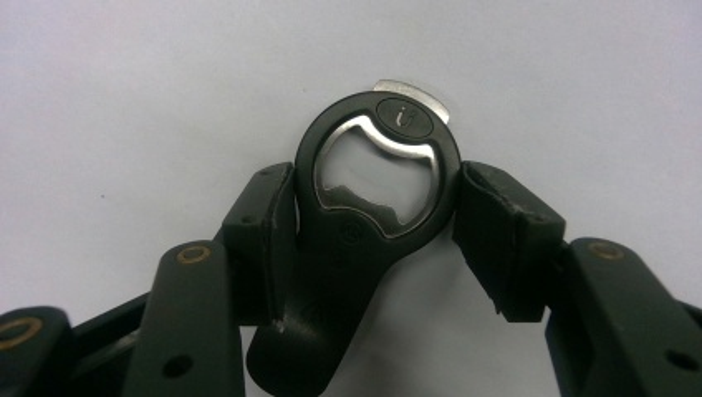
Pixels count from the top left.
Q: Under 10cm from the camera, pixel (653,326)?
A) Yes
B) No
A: A
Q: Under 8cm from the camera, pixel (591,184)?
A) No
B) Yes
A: A
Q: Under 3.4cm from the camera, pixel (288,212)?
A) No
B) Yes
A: A
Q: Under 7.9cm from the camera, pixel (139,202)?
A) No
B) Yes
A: A
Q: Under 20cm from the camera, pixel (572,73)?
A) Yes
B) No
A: A
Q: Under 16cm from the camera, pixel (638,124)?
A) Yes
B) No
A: A
